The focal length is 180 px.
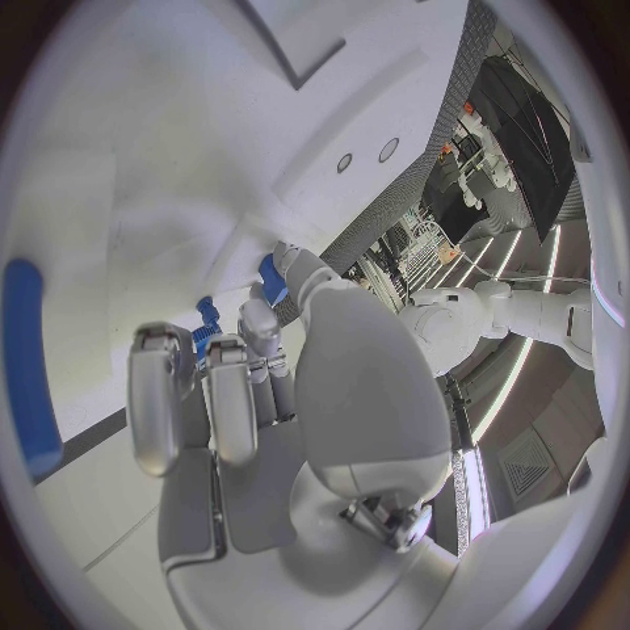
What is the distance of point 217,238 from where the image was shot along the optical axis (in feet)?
0.29

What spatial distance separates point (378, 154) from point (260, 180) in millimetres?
100

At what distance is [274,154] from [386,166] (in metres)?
0.13

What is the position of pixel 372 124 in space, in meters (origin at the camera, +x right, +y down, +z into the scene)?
(0.039, -0.094, 0.080)

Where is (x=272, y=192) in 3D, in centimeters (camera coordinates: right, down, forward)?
(-2.1, -5.6, 8.9)

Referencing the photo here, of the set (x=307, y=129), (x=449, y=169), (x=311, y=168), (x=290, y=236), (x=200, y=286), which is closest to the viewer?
(x=307, y=129)

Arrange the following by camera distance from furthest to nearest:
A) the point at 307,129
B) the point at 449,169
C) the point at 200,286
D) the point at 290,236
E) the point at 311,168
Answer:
1. the point at 449,169
2. the point at 290,236
3. the point at 200,286
4. the point at 311,168
5. the point at 307,129

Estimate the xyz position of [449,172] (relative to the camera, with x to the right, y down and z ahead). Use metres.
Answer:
(1.425, -1.167, 1.236)

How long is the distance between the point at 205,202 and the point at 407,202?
1.699 ft

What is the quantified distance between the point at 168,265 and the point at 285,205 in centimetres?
7.5

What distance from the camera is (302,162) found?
83 millimetres

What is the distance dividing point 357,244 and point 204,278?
36.9 centimetres

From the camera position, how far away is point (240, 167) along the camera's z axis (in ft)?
0.21

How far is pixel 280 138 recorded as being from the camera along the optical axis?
64 mm

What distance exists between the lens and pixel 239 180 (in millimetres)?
69

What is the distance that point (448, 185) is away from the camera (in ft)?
4.33

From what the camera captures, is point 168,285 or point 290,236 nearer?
point 168,285

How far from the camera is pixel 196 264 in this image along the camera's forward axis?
0.09 meters

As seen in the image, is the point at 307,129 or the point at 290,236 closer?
the point at 307,129

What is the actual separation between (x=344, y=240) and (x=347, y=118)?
0.24 metres

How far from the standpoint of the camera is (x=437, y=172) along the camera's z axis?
4.352 feet

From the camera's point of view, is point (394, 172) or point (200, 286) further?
point (394, 172)

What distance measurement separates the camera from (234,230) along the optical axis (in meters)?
0.09
